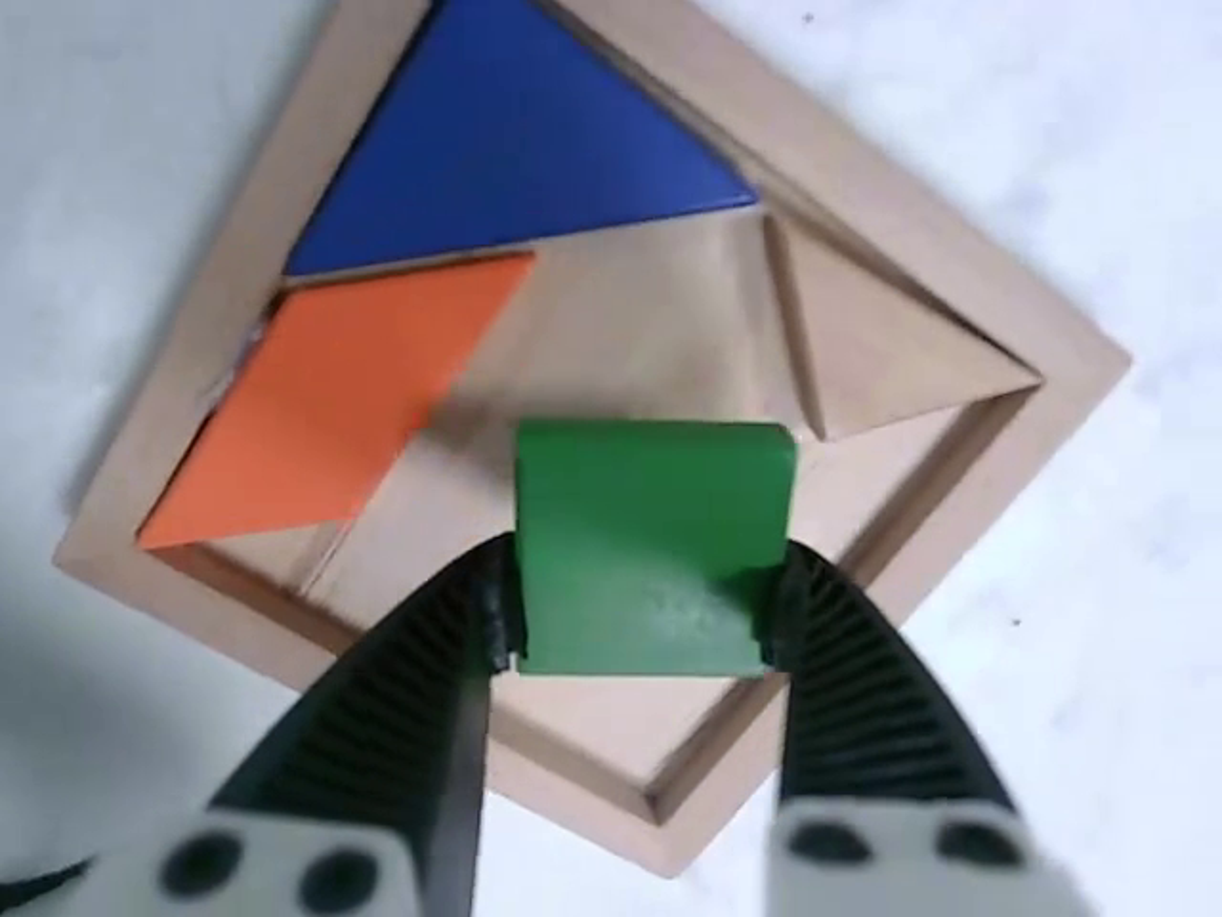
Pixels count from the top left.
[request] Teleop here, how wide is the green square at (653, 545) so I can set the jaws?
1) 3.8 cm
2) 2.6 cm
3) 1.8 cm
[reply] 1
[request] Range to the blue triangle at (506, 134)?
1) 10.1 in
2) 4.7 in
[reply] 2
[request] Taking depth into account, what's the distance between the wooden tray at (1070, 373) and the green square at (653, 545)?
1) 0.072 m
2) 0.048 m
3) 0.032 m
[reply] 1
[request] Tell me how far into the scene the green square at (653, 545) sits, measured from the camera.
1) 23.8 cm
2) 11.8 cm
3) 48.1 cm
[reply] 2
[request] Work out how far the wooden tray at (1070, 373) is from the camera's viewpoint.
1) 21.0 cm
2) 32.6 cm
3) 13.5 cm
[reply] 3
